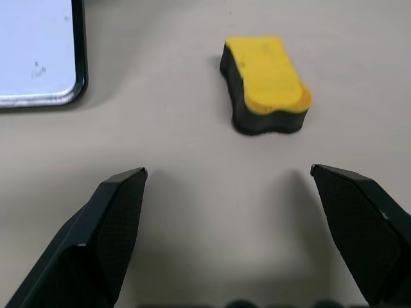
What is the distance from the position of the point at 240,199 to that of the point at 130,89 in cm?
8.0

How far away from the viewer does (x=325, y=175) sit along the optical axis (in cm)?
9.3

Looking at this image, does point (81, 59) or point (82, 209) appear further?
point (81, 59)

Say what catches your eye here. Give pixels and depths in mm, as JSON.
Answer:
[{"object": "eraser", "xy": [264, 84], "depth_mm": 114}]

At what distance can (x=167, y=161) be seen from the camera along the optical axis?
11.2cm

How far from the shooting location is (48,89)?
0.120m

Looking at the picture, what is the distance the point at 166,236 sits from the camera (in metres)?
0.095

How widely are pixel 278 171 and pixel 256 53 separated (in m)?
0.061

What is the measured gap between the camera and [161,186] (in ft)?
0.346

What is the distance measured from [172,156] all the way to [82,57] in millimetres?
68

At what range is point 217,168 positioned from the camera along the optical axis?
0.370 ft

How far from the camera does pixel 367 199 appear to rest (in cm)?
6.8

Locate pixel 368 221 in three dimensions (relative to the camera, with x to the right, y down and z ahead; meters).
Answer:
(0.045, 0.018, 0.068)

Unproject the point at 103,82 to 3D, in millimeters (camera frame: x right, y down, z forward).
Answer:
(-53, -38, 136)

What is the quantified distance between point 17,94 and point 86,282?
10.2cm

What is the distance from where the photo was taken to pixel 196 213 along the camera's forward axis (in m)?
0.101

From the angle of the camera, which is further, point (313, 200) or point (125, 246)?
point (313, 200)
